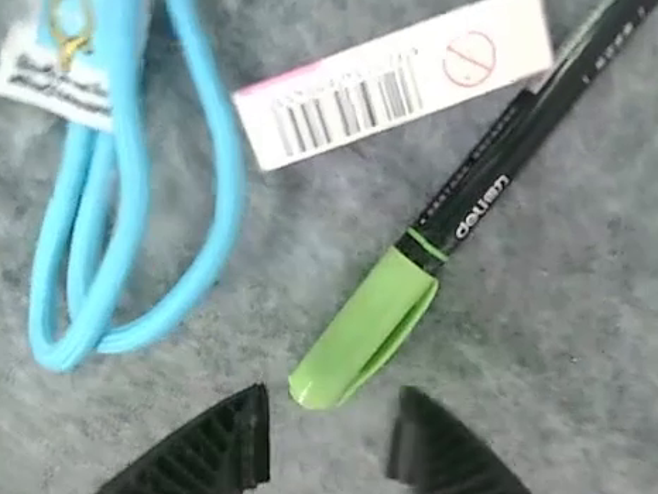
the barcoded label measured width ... 0.016 meters
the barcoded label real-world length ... 0.061 meters
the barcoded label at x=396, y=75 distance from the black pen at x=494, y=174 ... 0.031 meters
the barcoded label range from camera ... 0.122 meters
